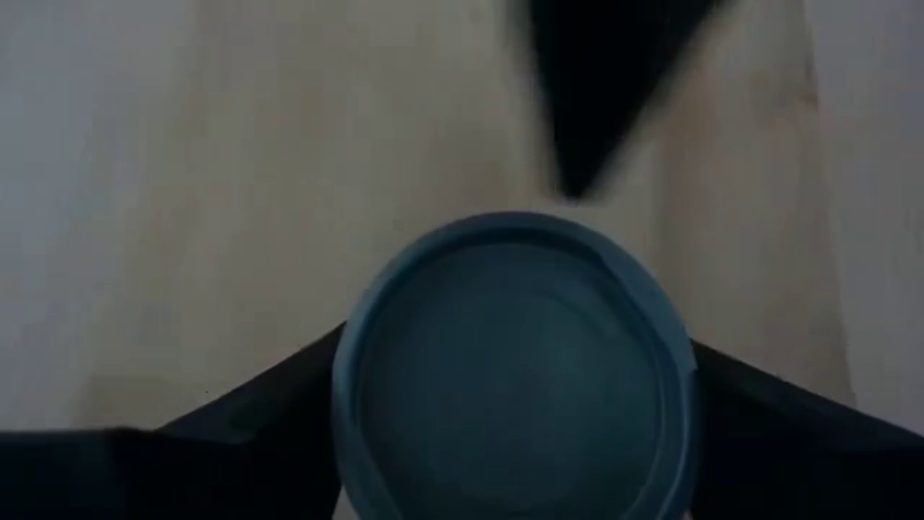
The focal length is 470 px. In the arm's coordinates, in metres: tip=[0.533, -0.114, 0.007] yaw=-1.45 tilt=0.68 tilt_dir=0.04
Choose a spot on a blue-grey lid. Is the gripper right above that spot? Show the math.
Blue-grey lid: at (514, 367)
Spot straight below the gripper: (508, 346)
Offset right in the picture: about -0.002 m
Offset up in the picture: about -0.007 m
Picture right, in the arm's axes = (cos(yaw), sin(yaw)) = (cos(-1.45), sin(-1.45)) = (0.121, -0.993)
Picture up, in the arm's axes = (-sin(yaw), cos(yaw)) = (0.993, 0.121)
Move = offset right * picture right + offset up * picture up = -0.002 * (0.121, -0.993) + (-0.007) * (0.993, 0.121) = (-0.007, 0.001) m
Target = tip + move = (0.533, -0.114) + (-0.007, 0.001) = (0.526, -0.113) m
Length of the move = sqrt((-0.007)^2 + 0.001^2) = 0.007 m
Lined up (within 0.02 m)? 0.007 < 0.02, so yes
